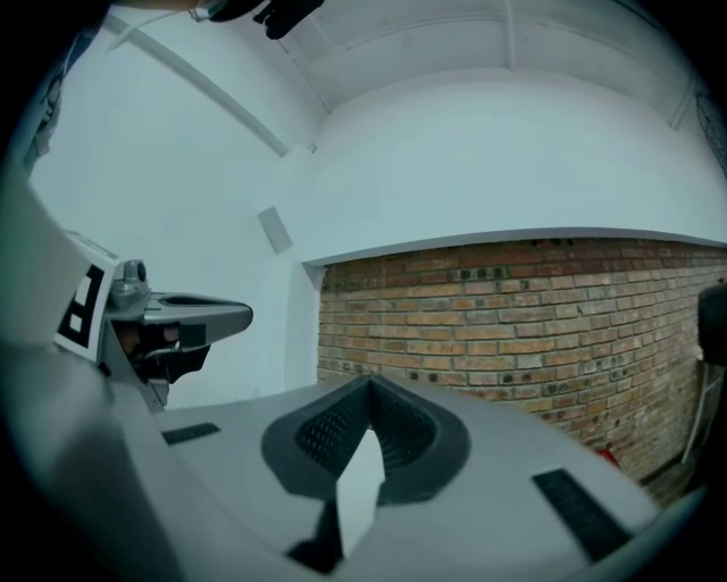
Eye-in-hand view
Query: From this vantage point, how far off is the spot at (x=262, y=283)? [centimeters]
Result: 80
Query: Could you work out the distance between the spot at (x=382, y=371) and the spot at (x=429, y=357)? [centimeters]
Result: 22
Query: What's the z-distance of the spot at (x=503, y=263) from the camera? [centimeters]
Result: 59
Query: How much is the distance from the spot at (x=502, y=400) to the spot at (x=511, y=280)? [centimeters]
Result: 47
